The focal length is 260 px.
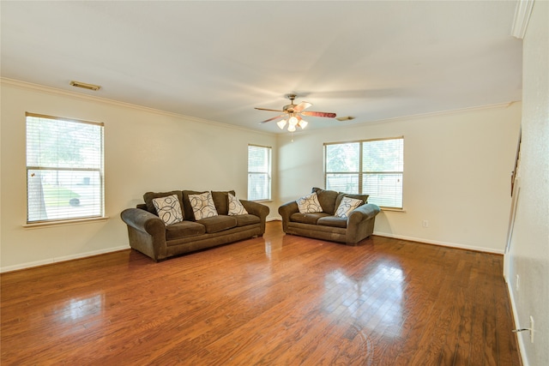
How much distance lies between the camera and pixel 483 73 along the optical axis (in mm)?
2932

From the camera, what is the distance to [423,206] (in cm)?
490

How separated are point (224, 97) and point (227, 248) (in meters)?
2.50

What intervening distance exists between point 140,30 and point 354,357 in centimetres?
302

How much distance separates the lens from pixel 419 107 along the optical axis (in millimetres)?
4398

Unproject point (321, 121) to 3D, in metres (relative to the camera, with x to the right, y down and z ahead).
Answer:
(0.99, -1.31, 5.46)

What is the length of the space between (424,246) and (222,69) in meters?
4.46

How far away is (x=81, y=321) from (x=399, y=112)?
5.29 metres

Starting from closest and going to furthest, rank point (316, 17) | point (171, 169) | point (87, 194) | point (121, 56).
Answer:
1. point (316, 17)
2. point (121, 56)
3. point (87, 194)
4. point (171, 169)

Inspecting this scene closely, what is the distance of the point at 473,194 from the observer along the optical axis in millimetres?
4395

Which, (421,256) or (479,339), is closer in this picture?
(479,339)

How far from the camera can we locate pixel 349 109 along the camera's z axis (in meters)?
4.47

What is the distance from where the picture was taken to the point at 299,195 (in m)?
6.79

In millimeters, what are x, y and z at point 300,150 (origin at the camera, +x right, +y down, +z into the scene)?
(685, -854, 6750)

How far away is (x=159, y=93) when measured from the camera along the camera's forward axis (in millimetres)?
3771

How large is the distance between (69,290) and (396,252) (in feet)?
14.9

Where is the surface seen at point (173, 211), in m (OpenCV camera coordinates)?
(-1.69, 0.47, 4.32)

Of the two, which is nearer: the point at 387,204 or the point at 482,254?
the point at 482,254

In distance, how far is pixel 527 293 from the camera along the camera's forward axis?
176 centimetres

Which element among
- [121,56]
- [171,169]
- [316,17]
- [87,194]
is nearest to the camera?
[316,17]

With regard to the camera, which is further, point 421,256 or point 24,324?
point 421,256

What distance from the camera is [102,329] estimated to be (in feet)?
6.90

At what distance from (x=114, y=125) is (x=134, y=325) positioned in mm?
3288
